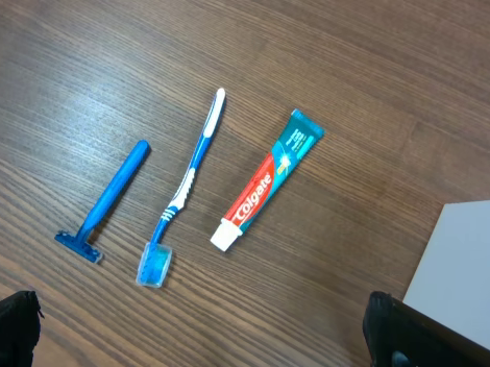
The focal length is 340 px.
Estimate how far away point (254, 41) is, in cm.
32.5
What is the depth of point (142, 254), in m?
0.284
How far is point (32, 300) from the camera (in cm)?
9.3
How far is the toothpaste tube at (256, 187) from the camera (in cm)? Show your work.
Actual span ≈ 14.4 cm
Edge pixels: (213, 244), (310, 120)
Span in pixels = sqrt((310 - 213)^2 + (244 - 120)^2) = 157 px
Depth = focal length * actual span / span in pixels = 340 * 14.4 / 157 = 31.2 cm
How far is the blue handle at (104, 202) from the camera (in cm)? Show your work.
Actual span ≈ 10.4 cm
Edge pixels: (77, 242), (146, 142)
Span in pixels = sqrt((146 - 77)^2 + (242 - 142)^2) = 121 px
Depth = focal length * actual span / span in pixels = 340 * 10.4 / 121 = 29.2 cm
